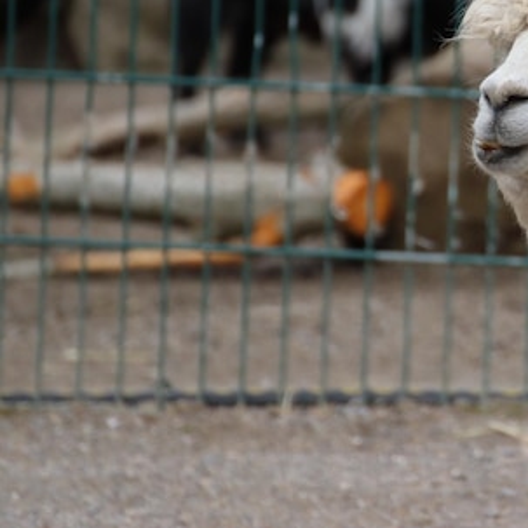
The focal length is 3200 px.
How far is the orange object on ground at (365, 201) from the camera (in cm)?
1517.8
